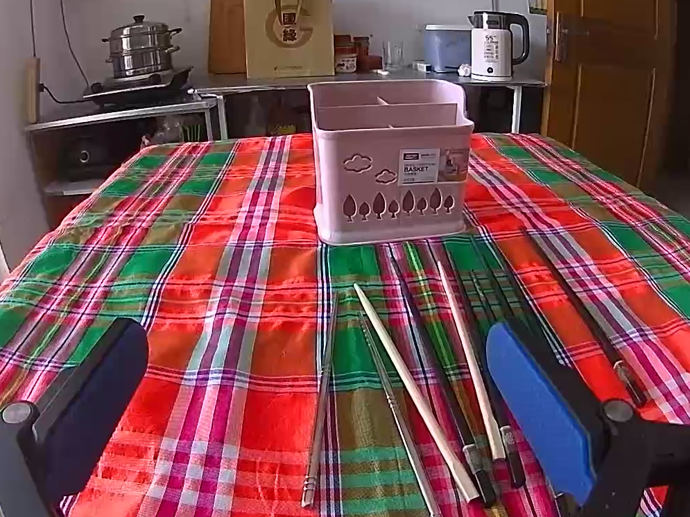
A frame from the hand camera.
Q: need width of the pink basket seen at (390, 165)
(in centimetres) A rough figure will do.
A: about 15 centimetres
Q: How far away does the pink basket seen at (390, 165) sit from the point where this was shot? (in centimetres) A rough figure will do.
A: about 38 centimetres
